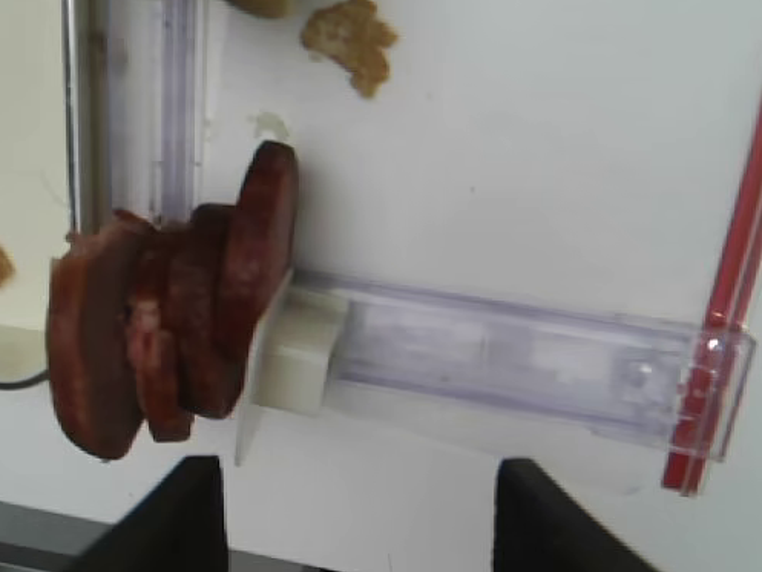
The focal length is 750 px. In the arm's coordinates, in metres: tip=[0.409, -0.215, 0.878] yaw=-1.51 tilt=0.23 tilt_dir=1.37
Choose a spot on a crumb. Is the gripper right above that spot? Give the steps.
Crumb: pixel (345, 32)
Spot straight below the gripper: (440, 303)
Gap right in the image ≈ -0.029 m
Gap up in the image ≈ 0.076 m
Image right, in the arm's axes = (cos(yaw), sin(yaw)) = (cos(-1.51), sin(-1.51)) = (0.061, -0.998)
Image up, in the arm's axes = (-sin(yaw), cos(yaw)) = (0.998, 0.061)
Move = gap right × image right + gap up × image up = -0.029 × (0.061, -0.998) + 0.076 × (0.998, 0.061) = (0.074, 0.034) m
New position = tip + move = (0.409, -0.215) + (0.074, 0.034) = (0.483, -0.181) m
Length of the move = √(0.074² + 0.034²) = 0.081 m
Lined up (within 0.02 m)? 0.081 ≥ 0.02, so no
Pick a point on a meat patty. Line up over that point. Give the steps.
Meat patty: pixel (92, 385)
Spot straight below the gripper: (440, 303)
Gap right in the image ≈ -0.072 m
Gap up in the image ≈ -0.004 m
Image right, in the arm's axes = (cos(yaw), sin(yaw)) = (cos(-1.51), sin(-1.51)) = (0.061, -0.998)
Image up, in the arm's axes = (-sin(yaw), cos(yaw)) = (0.998, 0.061)
Move = gap right × image right + gap up × image up = -0.072 × (0.061, -0.998) + (-0.004) × (0.998, 0.061) = (-0.008, 0.072) m
New position = tip + move = (0.409, -0.215) + (-0.008, 0.072) = (0.401, -0.143) m
Length of the move = √((-0.008)² + 0.072²) = 0.072 m
Lined up before moving (within 0.02 m)? 0.072 ≥ 0.02, so no
